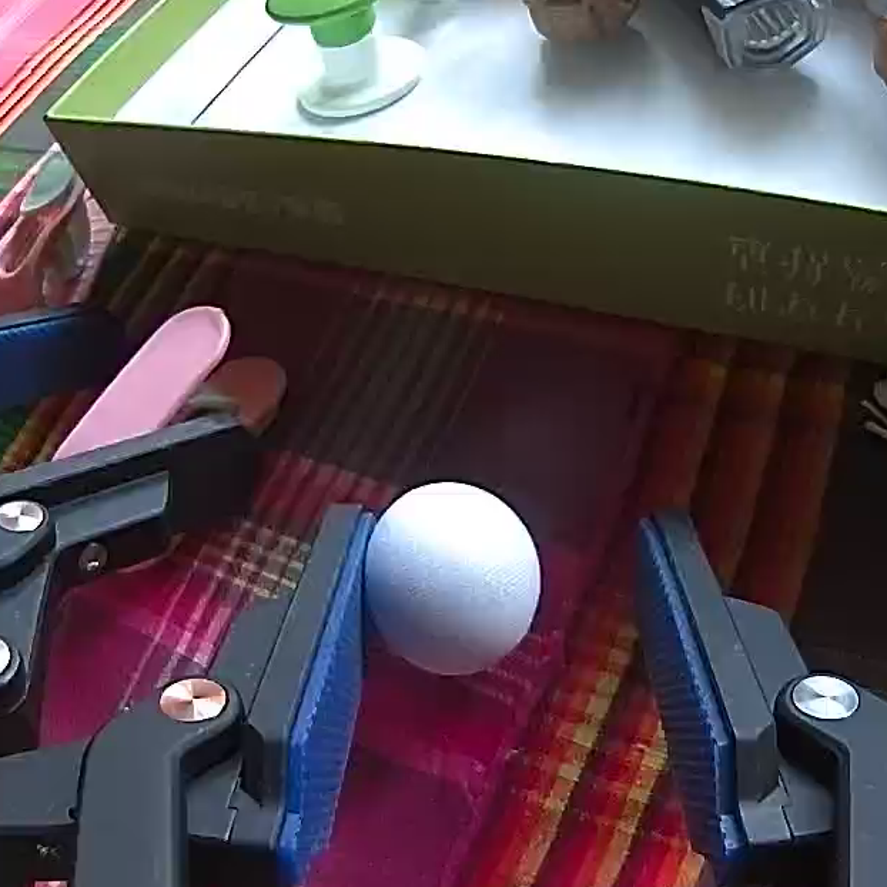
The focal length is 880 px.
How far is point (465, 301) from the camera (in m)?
0.170
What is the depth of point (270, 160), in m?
0.158
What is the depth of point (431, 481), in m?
0.146
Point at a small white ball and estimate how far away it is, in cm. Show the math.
Pixel: (452, 555)
Edges: (452, 482), (452, 675)
Apparent span = 675 - 482 = 193 px
True span ≈ 2.6 cm
Distance = focal length × true span / apparent span = 880 × 2.6 / 193 = 11.9 cm
